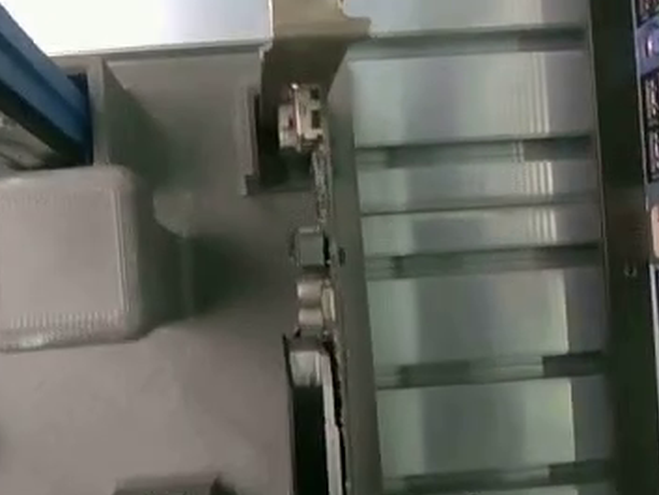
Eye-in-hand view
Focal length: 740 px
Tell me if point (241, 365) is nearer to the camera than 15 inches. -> Yep.
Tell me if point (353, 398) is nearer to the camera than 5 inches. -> Nope.
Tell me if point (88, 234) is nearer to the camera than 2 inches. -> Nope.
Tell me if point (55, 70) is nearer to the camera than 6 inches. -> Nope.
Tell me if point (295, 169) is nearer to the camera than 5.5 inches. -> Nope.
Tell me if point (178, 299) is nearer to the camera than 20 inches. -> Yep.
